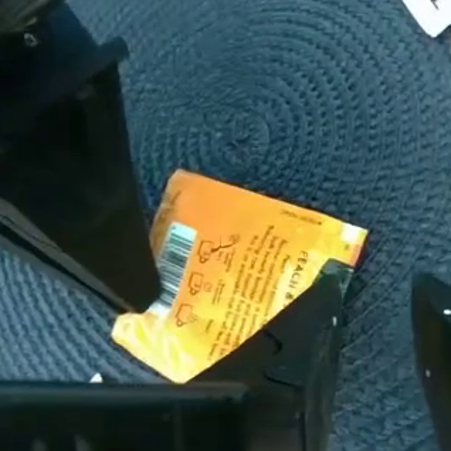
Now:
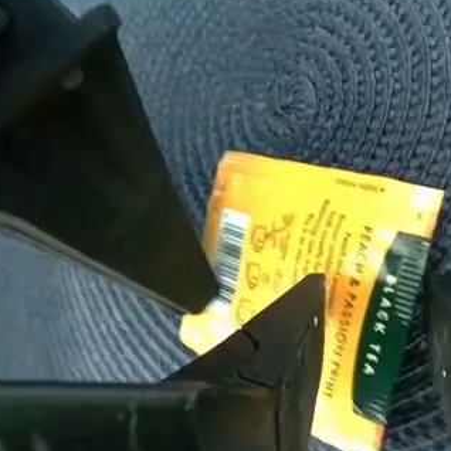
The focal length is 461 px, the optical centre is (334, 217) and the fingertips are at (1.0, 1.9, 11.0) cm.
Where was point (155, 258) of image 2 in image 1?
[115, 258]
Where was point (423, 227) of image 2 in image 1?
[349, 256]
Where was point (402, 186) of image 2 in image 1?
[335, 222]
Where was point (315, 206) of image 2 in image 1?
[260, 229]
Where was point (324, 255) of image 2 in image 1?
[264, 272]
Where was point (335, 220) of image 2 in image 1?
[277, 243]
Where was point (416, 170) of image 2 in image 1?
[349, 215]
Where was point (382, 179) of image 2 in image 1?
[320, 215]
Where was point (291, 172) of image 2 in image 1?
[239, 197]
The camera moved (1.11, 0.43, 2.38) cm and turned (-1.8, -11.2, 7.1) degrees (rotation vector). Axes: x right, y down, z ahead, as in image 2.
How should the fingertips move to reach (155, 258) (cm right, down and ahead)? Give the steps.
Same point in image 1: (115, 258)
Lens distortion: small
With the camera's turn undone = (115, 258) rotated by (1.8, 11.2, -7.1) degrees = (223, 261)
Parallax in x = 223 - 155 = 68 px
Pixels from centre = 223 - 334 = -111 px
Depth = (focal length * move right - pixels from centre * move ahead) / parallax = (461 * 1.11 - (-111) * 2.38) / 68 = (511.71 - (-264.18)) / 68 = 775.89 / 68 = 11.4 cm
Right of the camera = (x - centre x) * depth / focal length = (155 - 334) * 11.4 / 461 = -4.4 cm
Down from the camera = (y - centre y) * depth / focal length = (258 - 217) * 11.4 / 461 = 1.0 cm
Offset = (right, down, depth) - fingertips = (-4.4, 1.0, 11.4) - (1.0, 1.9, 11.0) = (-5.4, -0.9, 0.4) cm
Would the fingertips close on that exact spot? no
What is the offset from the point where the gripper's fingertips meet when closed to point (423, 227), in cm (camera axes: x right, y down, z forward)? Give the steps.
Same point in image 1: (349, 256)
Lens distortion: small
With the camera's turn undone = (349, 256) rotated by (1.8, 11.2, -7.1) degrees = (445, 234)
Parallax in x = 445 - 423 = 22 px
Pixels from centre = 445 - 334 = 111 px
Depth = (focal length * move right - pixels from centre * move ahead) / parallax = (461 * 1.11 - 111 * 2.38) / 22 = (511.71 - 264.18) / 22 = 247.53 / 22 = 11.3 cm
Right of the camera = (x - centre x) * depth / focal length = (423 - 334) * 11.3 / 461 = 2.2 cm
Down from the camera = (y - centre y) * depth / focal length = (227 - 217) * 11.3 / 461 = 0.2 cm
Offset = (right, down, depth) - fingertips = (2.2, 0.2, 11.3) - (1.0, 1.9, 11.0) = (1.2, -1.7, 0.3) cm
Would the fingertips close on that exact spot? maybe
